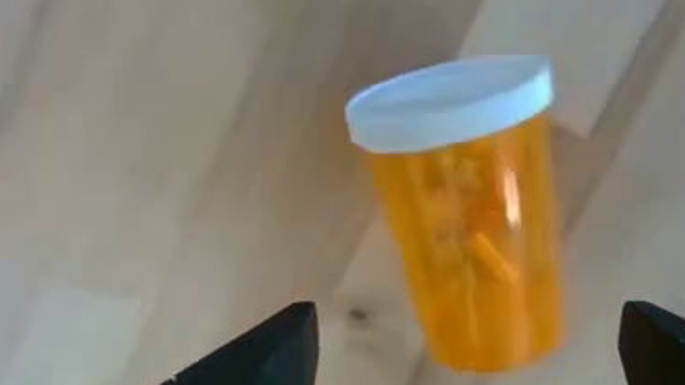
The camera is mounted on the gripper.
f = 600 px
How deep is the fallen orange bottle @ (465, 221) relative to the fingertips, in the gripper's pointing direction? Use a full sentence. The remaining forward travel before the fingers are even with the fallen orange bottle @ (465, 221) is 3.0 cm.
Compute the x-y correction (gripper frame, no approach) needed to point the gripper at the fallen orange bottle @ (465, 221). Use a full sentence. To point right at the fallen orange bottle @ (465, 221), I need to shift 0.3 cm to the left and 1.3 cm up.
